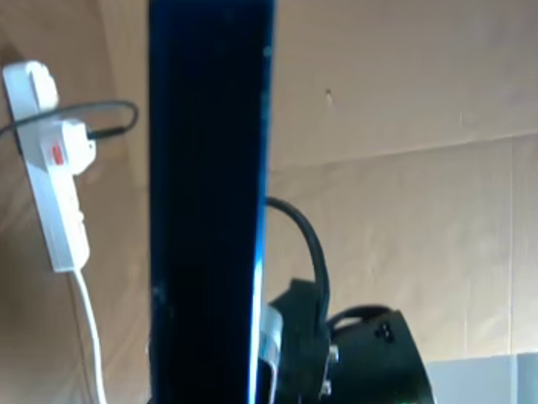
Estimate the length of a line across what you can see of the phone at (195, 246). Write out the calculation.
Real size ≈ 1.2 cm
Edge pixels: (151, 246), (261, 246)
Apparent size = 261 - 151 = 110 px
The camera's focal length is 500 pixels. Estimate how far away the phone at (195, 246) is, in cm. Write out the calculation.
Depth = focal length * real size / apparent size = 500 * 1.2 / 110 = 5.5 cm
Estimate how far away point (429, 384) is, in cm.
23.7
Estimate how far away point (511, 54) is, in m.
0.76
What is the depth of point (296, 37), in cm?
78.7
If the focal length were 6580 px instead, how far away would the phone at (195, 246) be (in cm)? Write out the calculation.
Depth = focal length * real size / apparent size = 6580 * 1.2 / 110 = 71.8 cm
